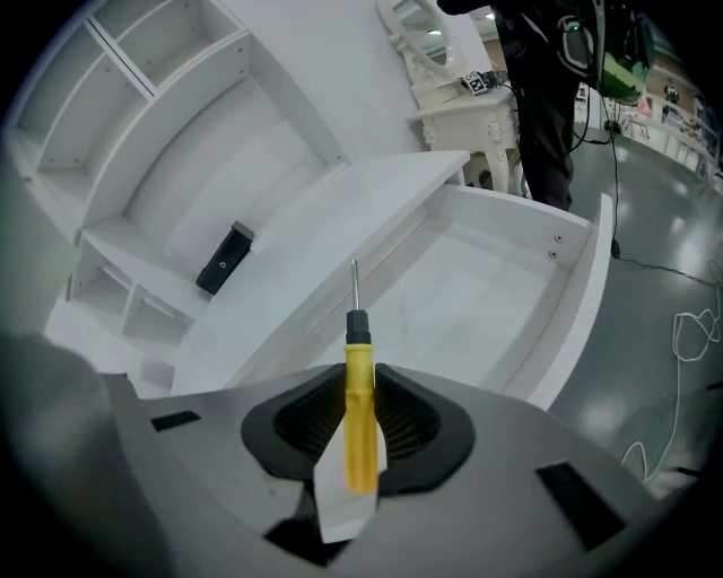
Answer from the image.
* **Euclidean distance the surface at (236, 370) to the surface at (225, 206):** 590 millimetres.
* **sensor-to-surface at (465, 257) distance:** 243 millimetres.
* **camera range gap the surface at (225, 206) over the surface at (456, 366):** 302 millimetres.
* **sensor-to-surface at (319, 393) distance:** 81 millimetres.
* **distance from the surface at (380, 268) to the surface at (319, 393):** 257 millimetres.
